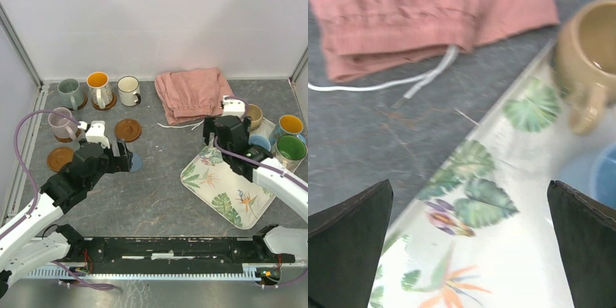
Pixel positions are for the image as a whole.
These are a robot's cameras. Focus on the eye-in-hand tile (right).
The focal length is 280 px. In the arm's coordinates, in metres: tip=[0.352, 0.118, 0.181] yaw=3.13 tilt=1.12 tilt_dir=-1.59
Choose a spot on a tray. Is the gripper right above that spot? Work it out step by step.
Tray: pixel (509, 256)
Spot straight below the gripper: (468, 204)
Error right in the picture ≈ 0.045 m
Error up in the picture ≈ -0.056 m
Picture right, in the arm's axes = (cos(yaw), sin(yaw)) = (cos(3.13), sin(3.13)) = (-1.000, 0.012)
Picture up, in the arm's axes = (-sin(yaw), cos(yaw)) = (-0.012, -1.000)
Move = error right · picture right + error up · picture up = 0.045 · (-1.000, 0.012) + (-0.056) · (-0.012, -1.000) = (-0.044, 0.057) m
Goal = tip + move = (0.352, 0.118) + (-0.044, 0.057) = (0.308, 0.175) m
Distance to move = √((-0.044)² + 0.057²) = 0.072 m
Lined up (within 0.02 m)? 0.072 ≥ 0.02, so no
